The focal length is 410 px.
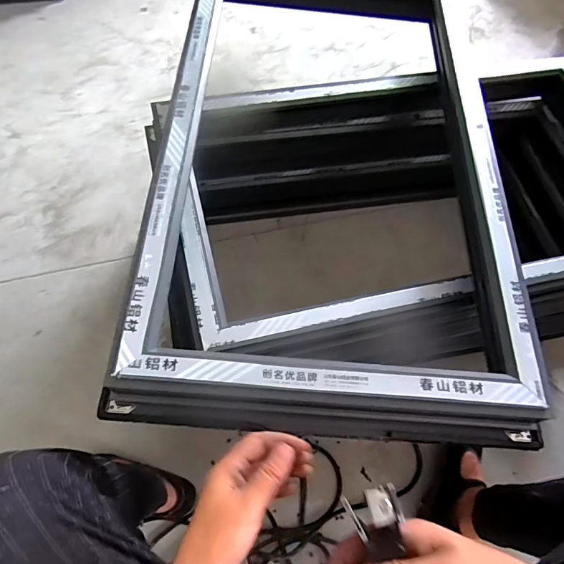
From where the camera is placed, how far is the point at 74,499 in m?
0.365

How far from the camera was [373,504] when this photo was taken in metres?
0.288

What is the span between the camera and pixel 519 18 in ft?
5.589

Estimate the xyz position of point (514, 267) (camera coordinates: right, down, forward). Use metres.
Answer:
(0.301, -0.016, 0.543)

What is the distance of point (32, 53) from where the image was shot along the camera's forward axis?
1432 mm

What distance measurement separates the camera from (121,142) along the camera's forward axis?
126.9cm

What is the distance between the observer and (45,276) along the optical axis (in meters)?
1.011

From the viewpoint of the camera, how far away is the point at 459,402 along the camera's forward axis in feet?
1.491

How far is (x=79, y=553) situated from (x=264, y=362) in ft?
0.796

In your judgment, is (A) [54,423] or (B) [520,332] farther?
(A) [54,423]

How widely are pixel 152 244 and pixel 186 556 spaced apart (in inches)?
13.79

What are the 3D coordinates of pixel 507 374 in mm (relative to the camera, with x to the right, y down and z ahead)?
(257, 108, 470)

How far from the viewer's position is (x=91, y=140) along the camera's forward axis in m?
1.221

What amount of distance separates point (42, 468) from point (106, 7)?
1.732 m

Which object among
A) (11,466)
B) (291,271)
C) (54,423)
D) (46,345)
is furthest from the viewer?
(291,271)

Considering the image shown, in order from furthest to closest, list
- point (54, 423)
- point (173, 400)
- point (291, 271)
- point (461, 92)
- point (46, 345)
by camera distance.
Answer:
1. point (291, 271)
2. point (46, 345)
3. point (54, 423)
4. point (461, 92)
5. point (173, 400)

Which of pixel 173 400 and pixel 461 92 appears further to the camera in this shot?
pixel 461 92

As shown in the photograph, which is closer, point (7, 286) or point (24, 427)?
point (24, 427)

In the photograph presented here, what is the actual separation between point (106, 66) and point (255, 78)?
0.498m

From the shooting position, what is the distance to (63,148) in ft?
3.941

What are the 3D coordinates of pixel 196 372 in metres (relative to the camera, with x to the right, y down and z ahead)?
(-0.094, 0.101, 0.443)

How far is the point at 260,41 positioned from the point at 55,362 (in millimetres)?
1230

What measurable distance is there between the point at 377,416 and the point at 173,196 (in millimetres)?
389
